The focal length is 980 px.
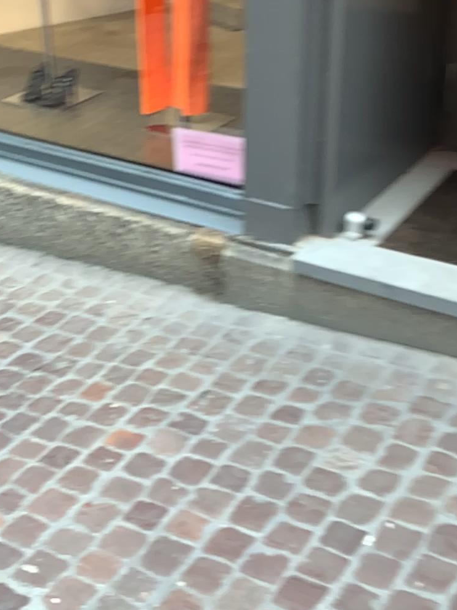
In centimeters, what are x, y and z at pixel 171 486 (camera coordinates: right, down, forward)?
(-14, 44, 242)

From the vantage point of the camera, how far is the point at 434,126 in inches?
145

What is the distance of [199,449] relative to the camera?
2.54 m

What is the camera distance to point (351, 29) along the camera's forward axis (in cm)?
291

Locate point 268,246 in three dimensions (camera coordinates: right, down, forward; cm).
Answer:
(12, -18, 301)

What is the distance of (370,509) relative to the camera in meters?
2.30

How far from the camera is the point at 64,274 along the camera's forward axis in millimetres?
3468

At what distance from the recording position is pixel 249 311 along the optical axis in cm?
310

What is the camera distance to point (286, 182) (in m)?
2.95

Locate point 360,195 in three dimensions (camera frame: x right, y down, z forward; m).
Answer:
(0.44, -0.36, 3.26)

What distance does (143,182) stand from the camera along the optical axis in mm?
3325

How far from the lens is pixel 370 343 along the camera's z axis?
2893 millimetres

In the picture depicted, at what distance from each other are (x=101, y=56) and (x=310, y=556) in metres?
3.30
